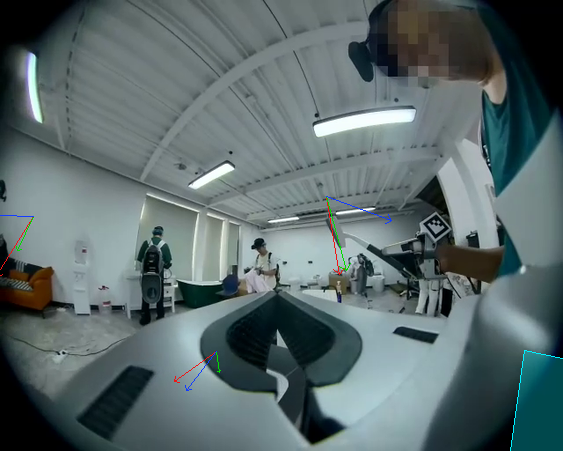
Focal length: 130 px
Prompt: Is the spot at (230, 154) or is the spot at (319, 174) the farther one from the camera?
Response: spot at (319, 174)

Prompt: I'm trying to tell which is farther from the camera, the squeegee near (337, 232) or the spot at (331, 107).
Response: spot at (331, 107)

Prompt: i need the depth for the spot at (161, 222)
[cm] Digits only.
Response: 259

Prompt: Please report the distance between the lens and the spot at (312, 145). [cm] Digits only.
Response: 184

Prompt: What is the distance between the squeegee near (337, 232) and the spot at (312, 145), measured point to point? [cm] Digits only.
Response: 196

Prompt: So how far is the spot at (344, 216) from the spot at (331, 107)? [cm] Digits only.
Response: 414

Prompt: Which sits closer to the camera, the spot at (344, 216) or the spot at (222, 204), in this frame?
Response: spot at (222, 204)

